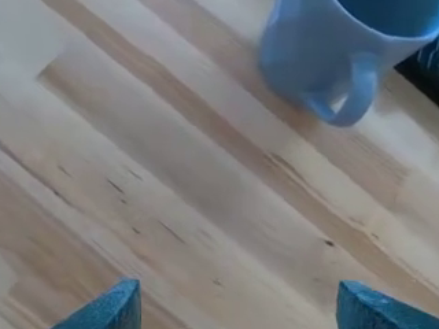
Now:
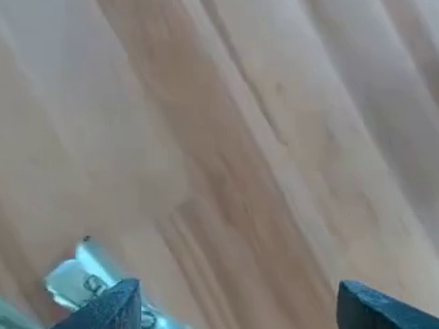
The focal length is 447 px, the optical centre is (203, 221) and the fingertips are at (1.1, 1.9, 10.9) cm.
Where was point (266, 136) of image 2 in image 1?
[63, 210]
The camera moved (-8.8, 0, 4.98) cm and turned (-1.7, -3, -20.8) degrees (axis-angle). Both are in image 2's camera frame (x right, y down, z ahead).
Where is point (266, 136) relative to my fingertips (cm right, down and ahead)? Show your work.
Same point in image 1: (63, 210)
Lens distortion: small
With the camera's turn undone = (63, 210) rotated by (1.7, 3, 20.8) degrees = (103, 153)
Shift in x = 103 - 266 = -163 px
Pixels from centre = 103 - 203 = -100 px
Depth = (focal length * move right - pixels from centre * move ahead) / shift = (447 * (-8.8) - (-100) * 4.98) / (-163) = (-3933.6 - (-498)) / (-163) = -3435.6 / (-163) = 21.1 cm
Right of the camera = (x - centre x) * depth / focal length = (266 - 203) * 21.1 / 447 = 3.0 cm
Down from the camera = (y - centre y) * depth / focal length = (136 - 221) * 21.1 / 447 = -4.0 cm
Offset = (right, down, depth) - fingertips = (3.0, -4.0, 21.1) - (1.1, 1.9, 10.9) = (1.9, -5.9, 10.2) cm
Between the fingers? no
